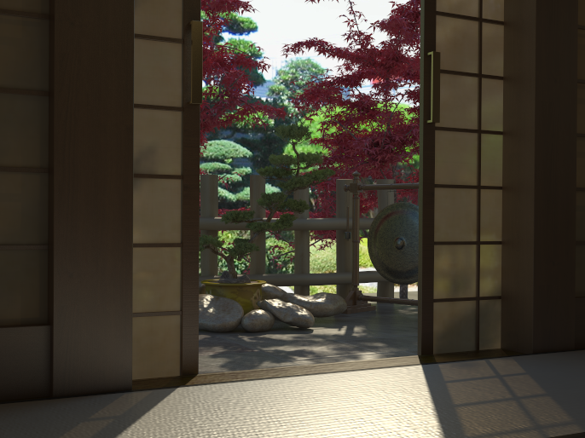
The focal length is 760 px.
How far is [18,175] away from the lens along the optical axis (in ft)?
7.83

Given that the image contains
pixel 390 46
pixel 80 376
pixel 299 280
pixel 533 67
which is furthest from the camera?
pixel 390 46

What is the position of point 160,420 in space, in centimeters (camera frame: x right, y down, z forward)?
(-37, 56, 209)

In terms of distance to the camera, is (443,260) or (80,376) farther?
(443,260)

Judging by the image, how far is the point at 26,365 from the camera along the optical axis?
7.71 ft

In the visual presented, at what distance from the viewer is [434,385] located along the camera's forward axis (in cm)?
262

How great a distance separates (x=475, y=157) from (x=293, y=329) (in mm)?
1784

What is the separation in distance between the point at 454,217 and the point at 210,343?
1.53m

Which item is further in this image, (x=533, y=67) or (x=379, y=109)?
(x=379, y=109)

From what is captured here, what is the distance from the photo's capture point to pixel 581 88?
360 centimetres

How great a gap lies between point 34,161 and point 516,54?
2.16m

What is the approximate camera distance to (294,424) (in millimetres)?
2076

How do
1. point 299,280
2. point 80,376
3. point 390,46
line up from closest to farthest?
point 80,376 < point 299,280 < point 390,46

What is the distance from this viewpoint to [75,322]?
238 centimetres

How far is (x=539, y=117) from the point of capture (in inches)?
132

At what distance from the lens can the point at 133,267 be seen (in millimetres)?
2681

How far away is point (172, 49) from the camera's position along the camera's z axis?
2.75 m

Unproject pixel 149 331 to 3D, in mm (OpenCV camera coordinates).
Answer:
(-518, 407, 2710)

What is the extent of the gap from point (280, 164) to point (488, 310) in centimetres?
195

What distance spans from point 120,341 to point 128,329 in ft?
0.15

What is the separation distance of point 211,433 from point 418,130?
5.45 m

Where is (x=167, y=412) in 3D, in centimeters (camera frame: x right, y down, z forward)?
(-36, 56, 217)

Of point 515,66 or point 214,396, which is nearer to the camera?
point 214,396
